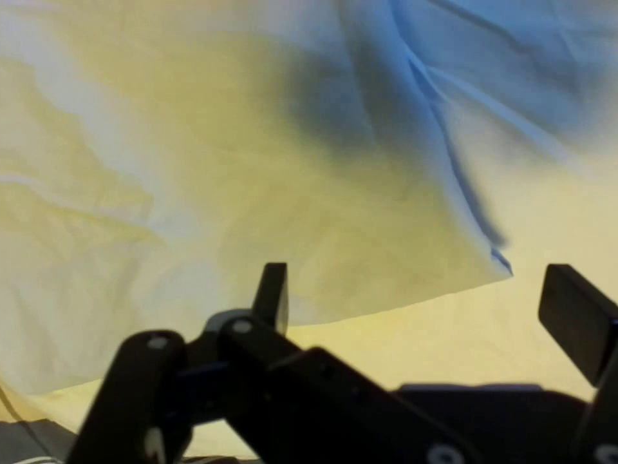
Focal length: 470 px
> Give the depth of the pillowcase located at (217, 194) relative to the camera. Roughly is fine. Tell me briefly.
Somewhere near 27 centimeters.
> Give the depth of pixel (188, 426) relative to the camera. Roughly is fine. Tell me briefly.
Somewhere near 11 centimeters.
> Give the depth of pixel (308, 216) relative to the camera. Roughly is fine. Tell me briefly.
Somewhere near 26 centimeters.
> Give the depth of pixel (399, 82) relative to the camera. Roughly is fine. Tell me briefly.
Somewhere near 23 centimeters.
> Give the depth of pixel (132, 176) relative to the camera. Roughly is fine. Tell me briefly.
Somewhere near 27 centimeters.
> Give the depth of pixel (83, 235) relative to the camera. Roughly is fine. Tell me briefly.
Somewhere near 30 centimeters.
